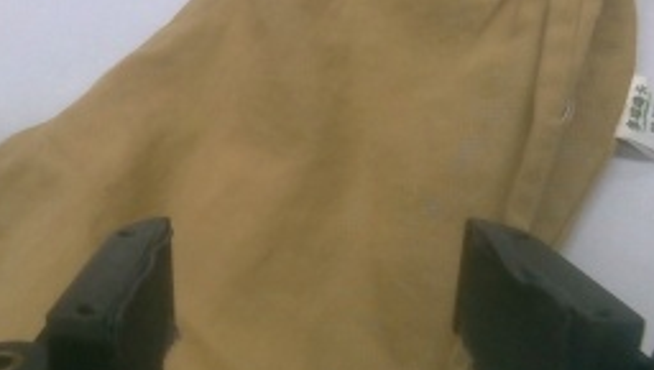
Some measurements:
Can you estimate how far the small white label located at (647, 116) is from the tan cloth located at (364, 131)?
95 millimeters

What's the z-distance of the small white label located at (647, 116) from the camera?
200 millimeters

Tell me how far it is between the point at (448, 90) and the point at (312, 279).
80 millimeters

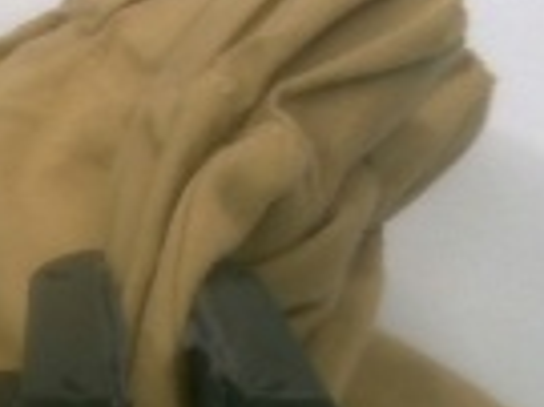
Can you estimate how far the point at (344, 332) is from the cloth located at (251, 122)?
43 millimeters

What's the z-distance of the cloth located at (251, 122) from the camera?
104 millimeters

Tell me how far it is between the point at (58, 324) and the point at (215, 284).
19 millimeters

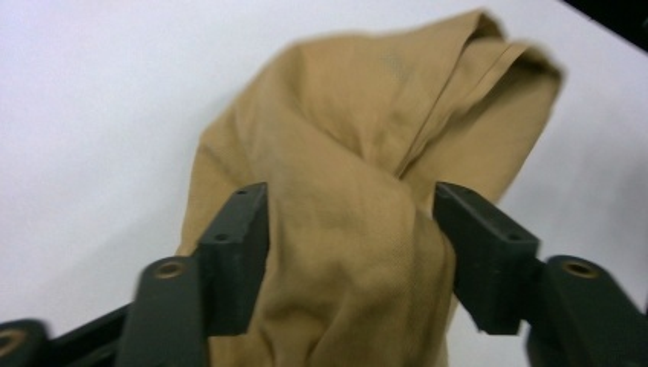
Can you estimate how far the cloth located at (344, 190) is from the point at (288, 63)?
100 millimeters

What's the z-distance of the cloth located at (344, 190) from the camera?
93 millimeters

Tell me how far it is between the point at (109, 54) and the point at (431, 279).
231 millimeters

